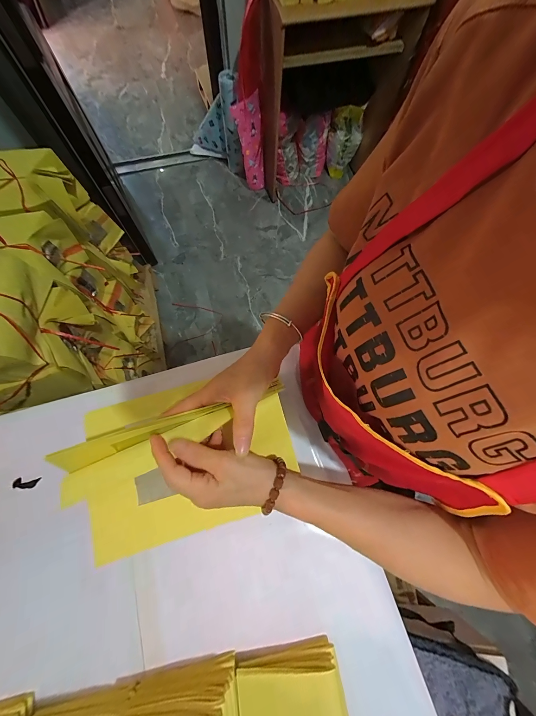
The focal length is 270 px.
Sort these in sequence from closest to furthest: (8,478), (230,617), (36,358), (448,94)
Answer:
(448,94)
(8,478)
(36,358)
(230,617)

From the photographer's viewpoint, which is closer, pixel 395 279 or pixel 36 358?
pixel 395 279

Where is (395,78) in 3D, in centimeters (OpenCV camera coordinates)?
(63.9, -140.3, 128.6)

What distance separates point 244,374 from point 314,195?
1.901 metres

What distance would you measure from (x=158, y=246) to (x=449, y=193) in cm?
162.7

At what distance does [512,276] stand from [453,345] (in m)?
0.044

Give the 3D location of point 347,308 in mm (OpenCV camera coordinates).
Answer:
(64, -41, 214)

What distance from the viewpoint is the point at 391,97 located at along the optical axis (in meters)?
1.352

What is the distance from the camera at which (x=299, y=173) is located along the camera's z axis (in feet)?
5.809

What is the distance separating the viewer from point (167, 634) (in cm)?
60.8

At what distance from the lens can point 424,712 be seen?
17.17 inches

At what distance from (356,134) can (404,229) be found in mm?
1937

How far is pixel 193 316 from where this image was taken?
4.834ft

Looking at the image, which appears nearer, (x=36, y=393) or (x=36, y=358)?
(x=36, y=358)

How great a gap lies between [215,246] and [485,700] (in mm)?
1839

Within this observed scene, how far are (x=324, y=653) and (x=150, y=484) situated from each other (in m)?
0.292

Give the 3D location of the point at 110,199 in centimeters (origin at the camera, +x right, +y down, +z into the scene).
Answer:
(-66.3, -67.0, 110.6)

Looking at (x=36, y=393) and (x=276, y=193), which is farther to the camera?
(x=276, y=193)

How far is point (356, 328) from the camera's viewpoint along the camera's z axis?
20.8cm

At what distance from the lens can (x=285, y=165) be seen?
5.423 feet

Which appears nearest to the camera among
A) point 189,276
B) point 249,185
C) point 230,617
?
point 230,617

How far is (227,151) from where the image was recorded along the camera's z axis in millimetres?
1769

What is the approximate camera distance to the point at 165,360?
4.313ft
